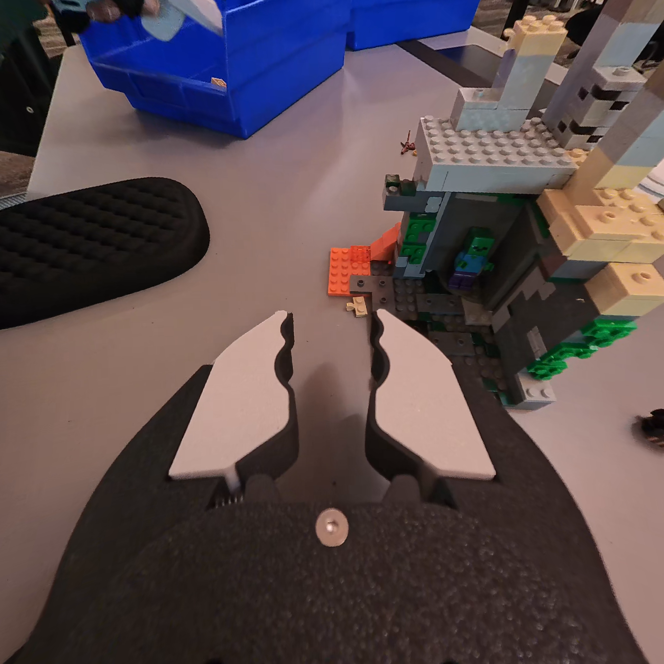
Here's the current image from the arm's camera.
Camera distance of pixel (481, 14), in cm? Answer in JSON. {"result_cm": 326.1}
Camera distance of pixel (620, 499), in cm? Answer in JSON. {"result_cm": 14.2}
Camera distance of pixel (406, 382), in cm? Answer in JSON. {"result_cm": 8.6}
